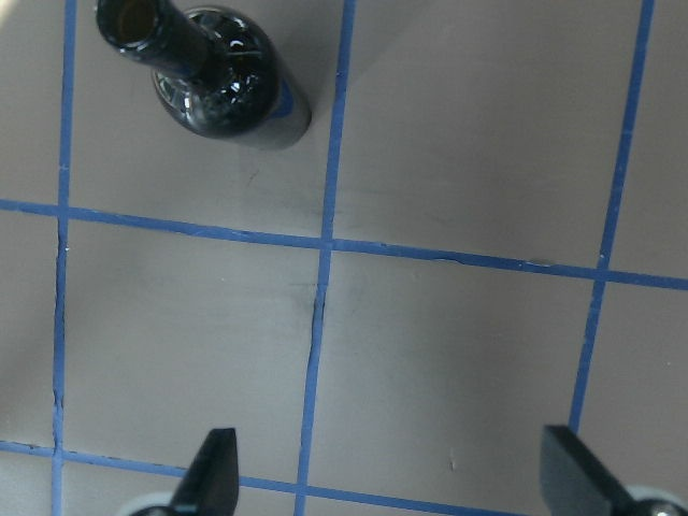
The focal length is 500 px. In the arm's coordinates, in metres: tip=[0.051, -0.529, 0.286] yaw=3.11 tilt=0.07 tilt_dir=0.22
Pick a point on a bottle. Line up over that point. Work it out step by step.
Bottle: pixel (223, 83)
Going straight down, the gripper lands at: (382, 284)
Error right in the image ≈ -0.082 m
Error up in the image ≈ 0.136 m
Image right, in the arm's axes = (cos(yaw), sin(yaw)) = (cos(3.11), sin(3.11)) = (-1.000, 0.032)
Image up, in the arm's axes = (-sin(yaw), cos(yaw)) = (-0.032, -1.000)
Move = error right × image right + error up × image up = -0.082 × (-1.000, 0.032) + 0.136 × (-0.032, -1.000) = (0.078, -0.139) m
New position = tip + move = (0.051, -0.529) + (0.078, -0.139) = (0.129, -0.668) m
Distance to move = √(0.078² + (-0.139)²) = 0.159 m
Lined up before moving (within 0.02 m)? 0.159 ≥ 0.02, so no
